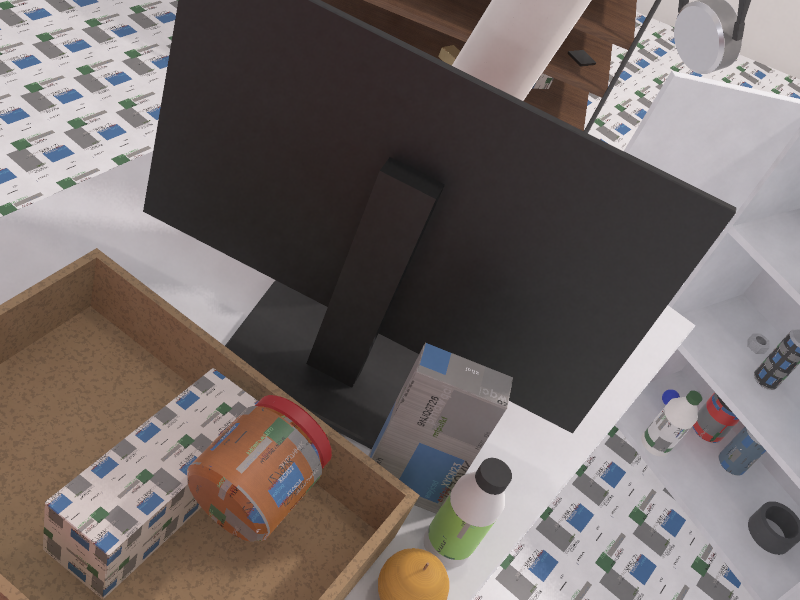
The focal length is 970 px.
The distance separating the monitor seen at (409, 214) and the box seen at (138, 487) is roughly 32.7 centimeters.
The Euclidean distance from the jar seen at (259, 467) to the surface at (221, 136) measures 32.8 centimeters.
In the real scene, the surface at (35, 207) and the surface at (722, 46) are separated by 79.6 centimeters, point to point.
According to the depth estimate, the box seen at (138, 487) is 79.4 centimeters from the camera.
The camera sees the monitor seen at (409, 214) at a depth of 85.9 centimeters.
